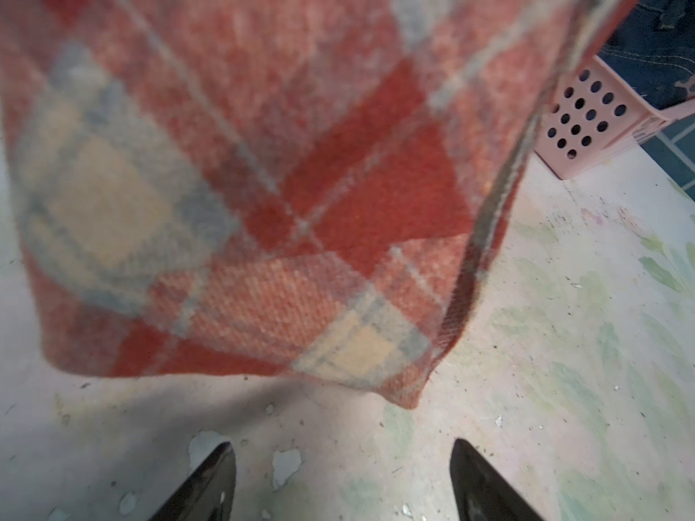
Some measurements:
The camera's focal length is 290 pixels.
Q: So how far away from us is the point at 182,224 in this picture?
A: 64 millimetres
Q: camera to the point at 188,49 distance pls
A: 50 millimetres
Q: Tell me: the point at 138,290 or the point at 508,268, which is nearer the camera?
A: The point at 138,290
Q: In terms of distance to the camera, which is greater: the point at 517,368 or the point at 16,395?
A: The point at 517,368
